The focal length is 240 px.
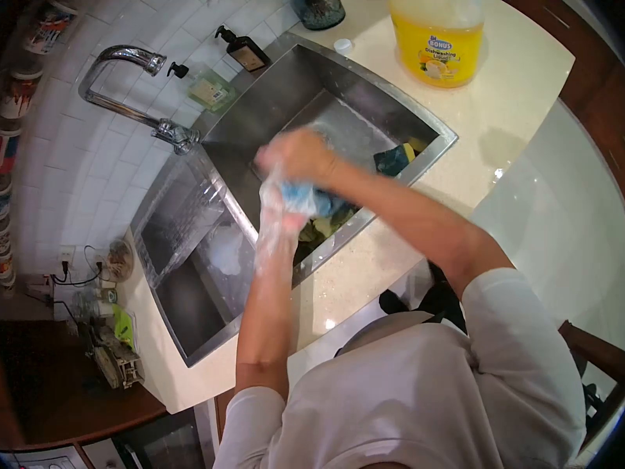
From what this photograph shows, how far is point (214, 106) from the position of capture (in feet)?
1.703

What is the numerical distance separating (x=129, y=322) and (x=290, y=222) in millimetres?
743

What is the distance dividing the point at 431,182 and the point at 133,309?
0.906 meters

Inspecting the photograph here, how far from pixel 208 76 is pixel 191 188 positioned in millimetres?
318

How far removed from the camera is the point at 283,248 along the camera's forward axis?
0.348 meters

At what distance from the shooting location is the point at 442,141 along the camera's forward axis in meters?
0.332

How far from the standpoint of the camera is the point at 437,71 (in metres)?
0.286

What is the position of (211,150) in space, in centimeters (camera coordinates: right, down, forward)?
(-36.5, -31.1, 78.9)

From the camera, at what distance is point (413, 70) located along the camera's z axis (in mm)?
333

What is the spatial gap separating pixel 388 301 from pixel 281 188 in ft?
3.427

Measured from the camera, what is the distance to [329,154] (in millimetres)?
334

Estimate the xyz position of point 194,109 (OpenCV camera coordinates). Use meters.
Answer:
(-0.314, -0.342, 0.531)

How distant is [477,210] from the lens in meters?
0.315

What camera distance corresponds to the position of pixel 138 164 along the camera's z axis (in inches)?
21.07

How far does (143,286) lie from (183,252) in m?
0.239

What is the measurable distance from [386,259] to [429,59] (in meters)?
0.330

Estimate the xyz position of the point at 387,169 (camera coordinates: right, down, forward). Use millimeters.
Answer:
(172, -149, 519)

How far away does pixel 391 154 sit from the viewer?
50.4cm
